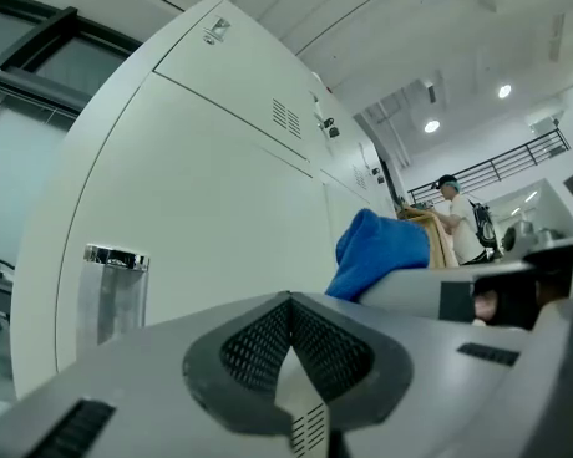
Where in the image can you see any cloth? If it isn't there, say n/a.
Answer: (x=384, y=250)
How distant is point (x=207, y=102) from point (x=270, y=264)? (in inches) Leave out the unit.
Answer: 7.7
